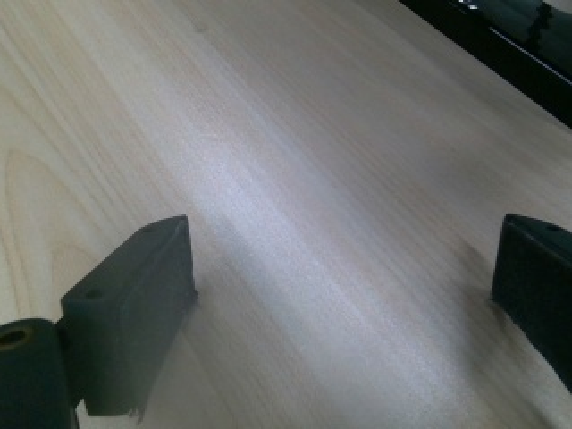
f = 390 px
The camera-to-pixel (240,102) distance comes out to 137 mm.
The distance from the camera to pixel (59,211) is 121 mm.
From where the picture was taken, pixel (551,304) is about 70 mm away.
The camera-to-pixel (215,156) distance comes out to 127 mm.
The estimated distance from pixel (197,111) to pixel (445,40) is 98 mm.
